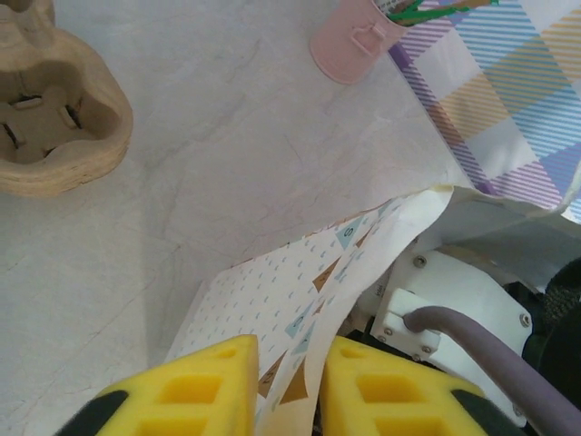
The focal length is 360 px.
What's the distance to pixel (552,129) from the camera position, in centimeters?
Somewhere near 56.4 cm.
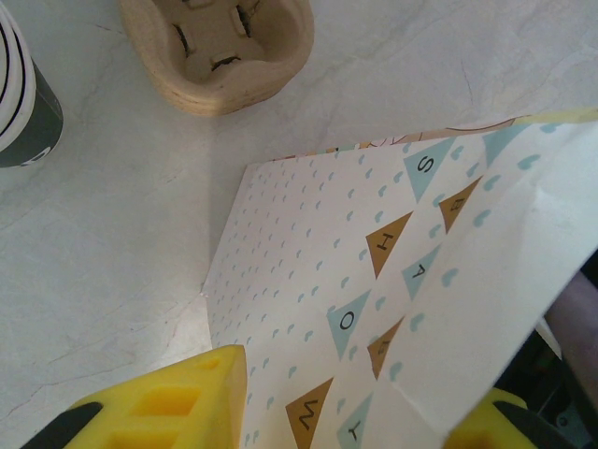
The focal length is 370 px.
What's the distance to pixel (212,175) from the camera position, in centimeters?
Somewhere near 29.0 cm.
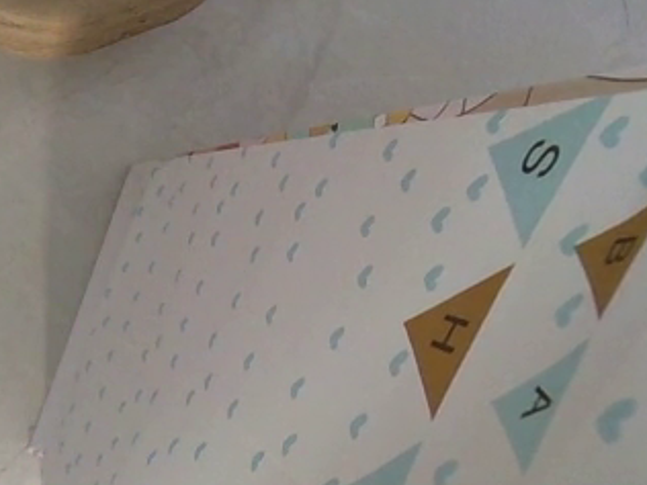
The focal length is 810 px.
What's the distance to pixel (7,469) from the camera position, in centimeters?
Somewhere near 27.2 cm.
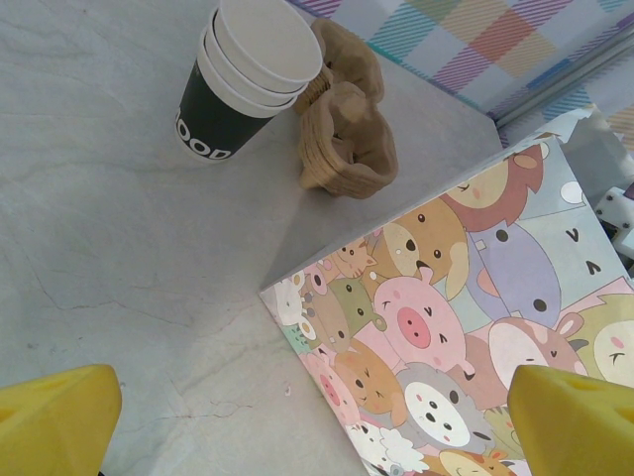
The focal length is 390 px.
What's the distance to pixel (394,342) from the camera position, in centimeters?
Somewhere near 25.1 cm.
